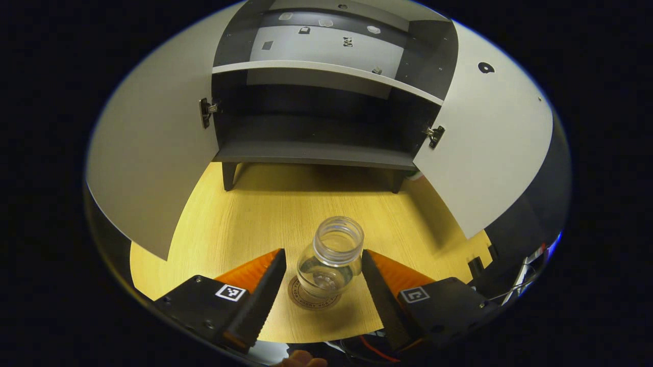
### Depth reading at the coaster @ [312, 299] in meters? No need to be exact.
0.19

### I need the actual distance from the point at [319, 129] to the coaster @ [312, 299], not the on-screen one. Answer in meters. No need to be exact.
0.41

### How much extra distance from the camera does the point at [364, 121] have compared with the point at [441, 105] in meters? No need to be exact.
0.26

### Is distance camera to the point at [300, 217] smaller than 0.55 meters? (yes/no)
Yes

